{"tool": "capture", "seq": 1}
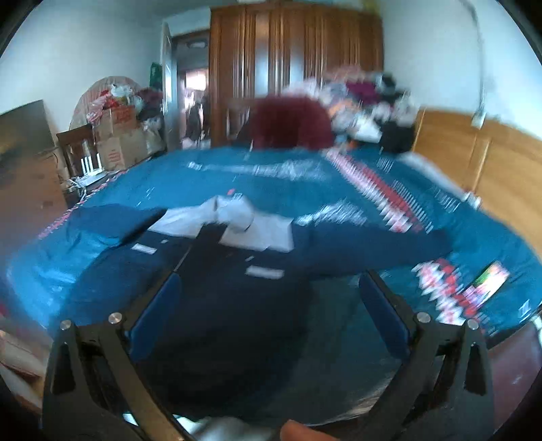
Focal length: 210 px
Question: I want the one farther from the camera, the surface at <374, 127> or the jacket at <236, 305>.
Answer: The surface at <374, 127>.

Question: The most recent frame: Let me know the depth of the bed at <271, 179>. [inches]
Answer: About 36.7in.

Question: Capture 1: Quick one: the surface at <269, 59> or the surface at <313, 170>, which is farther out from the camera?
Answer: The surface at <269, 59>.

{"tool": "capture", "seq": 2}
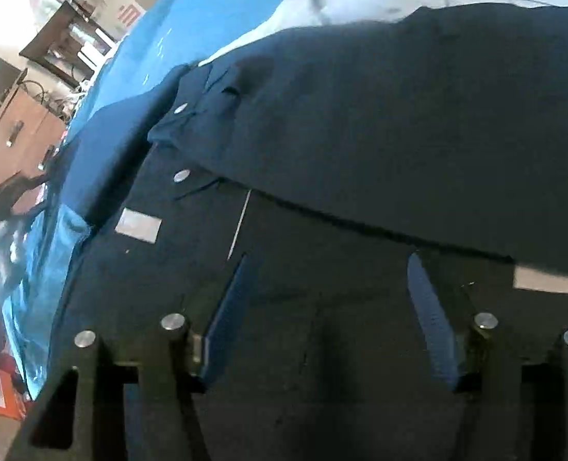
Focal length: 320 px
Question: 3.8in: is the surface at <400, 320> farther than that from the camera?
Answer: Yes.

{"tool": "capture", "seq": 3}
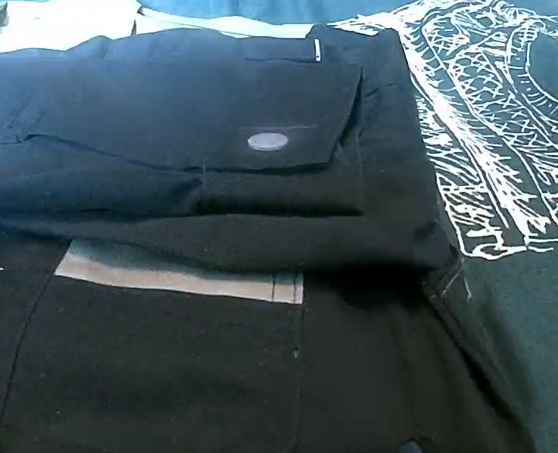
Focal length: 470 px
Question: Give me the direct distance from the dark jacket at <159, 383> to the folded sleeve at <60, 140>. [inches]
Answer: About 5.0in.

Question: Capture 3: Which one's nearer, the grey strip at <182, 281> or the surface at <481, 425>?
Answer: The surface at <481, 425>.

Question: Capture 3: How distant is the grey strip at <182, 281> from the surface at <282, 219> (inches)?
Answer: About 1.4in.

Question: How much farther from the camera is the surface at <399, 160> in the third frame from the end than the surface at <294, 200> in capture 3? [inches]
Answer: 36.3in.

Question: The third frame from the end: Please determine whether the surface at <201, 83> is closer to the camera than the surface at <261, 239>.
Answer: No.

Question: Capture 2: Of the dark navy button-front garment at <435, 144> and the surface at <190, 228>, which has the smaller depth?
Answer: The dark navy button-front garment at <435, 144>.

